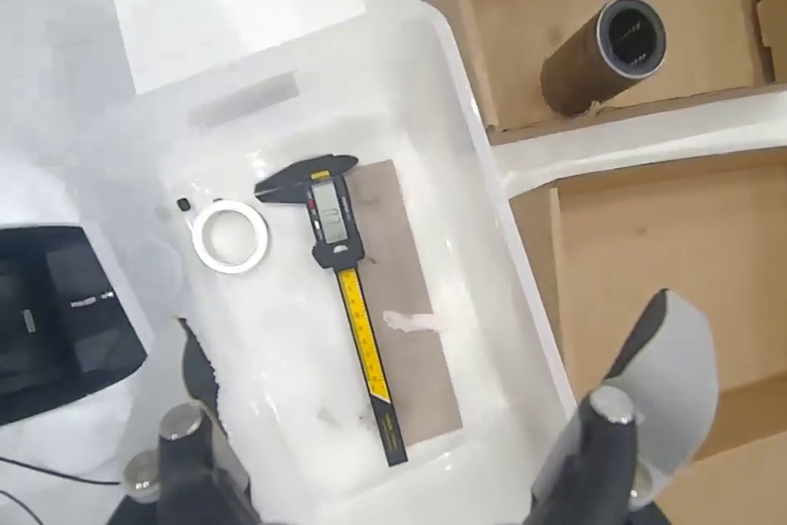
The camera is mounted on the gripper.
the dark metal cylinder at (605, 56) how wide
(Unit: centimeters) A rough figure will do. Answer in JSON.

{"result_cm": 5}

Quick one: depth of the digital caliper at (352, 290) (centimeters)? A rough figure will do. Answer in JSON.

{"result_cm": 29}

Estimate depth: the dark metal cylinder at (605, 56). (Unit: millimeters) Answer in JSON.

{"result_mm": 232}

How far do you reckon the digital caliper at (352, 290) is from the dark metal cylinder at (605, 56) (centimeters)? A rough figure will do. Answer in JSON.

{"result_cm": 22}

